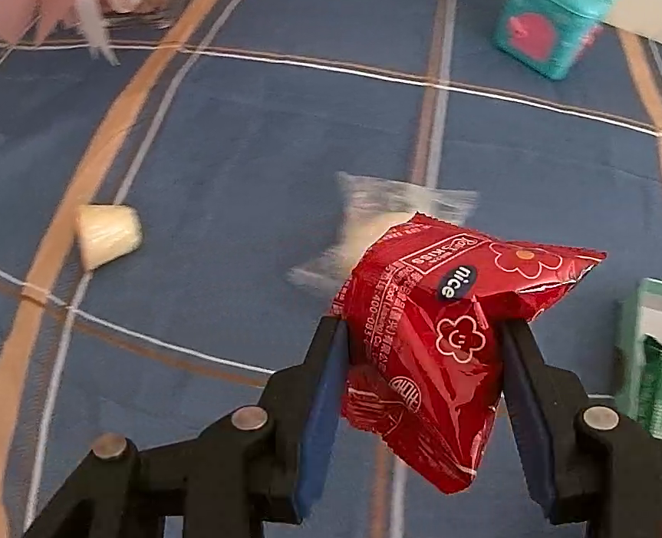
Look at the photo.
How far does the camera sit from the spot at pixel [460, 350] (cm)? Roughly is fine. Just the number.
11

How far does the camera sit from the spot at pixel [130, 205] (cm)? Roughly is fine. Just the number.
29

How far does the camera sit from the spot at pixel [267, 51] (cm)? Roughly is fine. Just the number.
35

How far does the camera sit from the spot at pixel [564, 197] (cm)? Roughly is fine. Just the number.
29

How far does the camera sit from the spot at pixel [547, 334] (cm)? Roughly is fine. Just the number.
25

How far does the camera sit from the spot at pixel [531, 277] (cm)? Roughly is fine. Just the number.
11

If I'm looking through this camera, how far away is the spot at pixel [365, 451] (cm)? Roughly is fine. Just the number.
23

